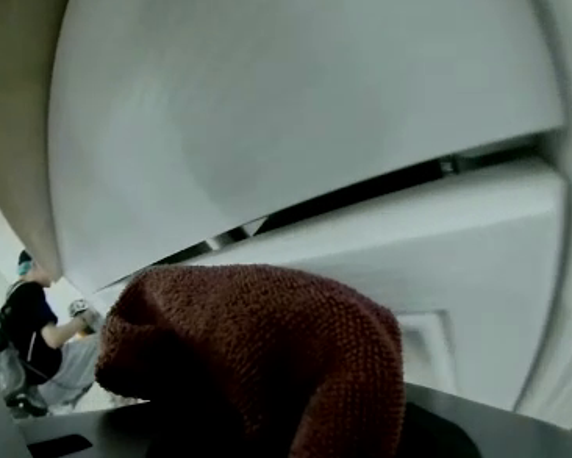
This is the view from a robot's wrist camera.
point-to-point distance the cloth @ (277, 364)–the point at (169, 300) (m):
0.046
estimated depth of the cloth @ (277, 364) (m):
0.068
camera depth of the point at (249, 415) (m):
0.065
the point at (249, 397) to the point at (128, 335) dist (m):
0.047
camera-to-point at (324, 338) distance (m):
0.066
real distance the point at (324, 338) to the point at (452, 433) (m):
0.057
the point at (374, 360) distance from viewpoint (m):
0.060
